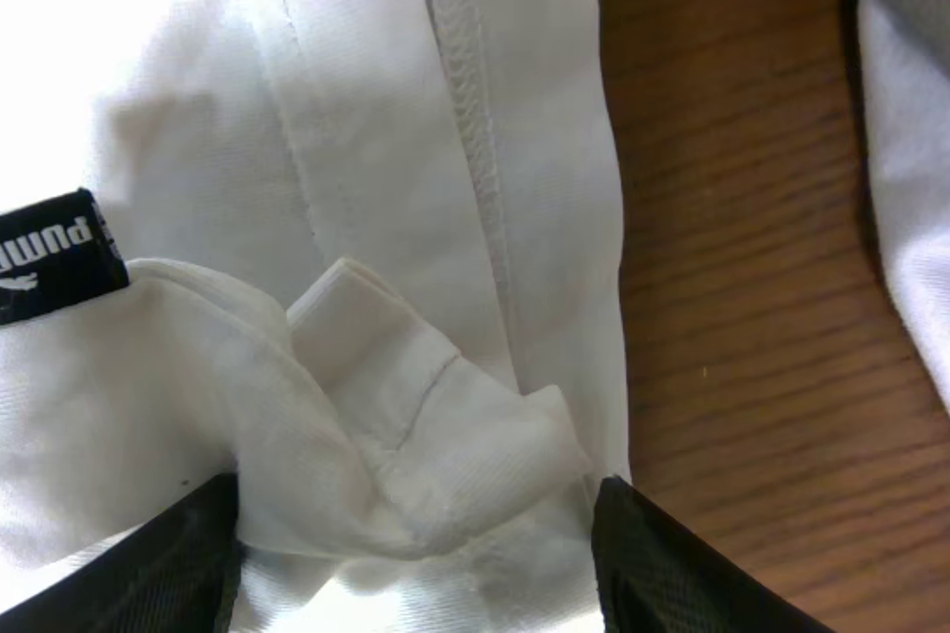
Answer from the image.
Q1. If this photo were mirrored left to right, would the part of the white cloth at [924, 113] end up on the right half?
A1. No

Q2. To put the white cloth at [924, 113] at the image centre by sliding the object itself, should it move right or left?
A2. Left

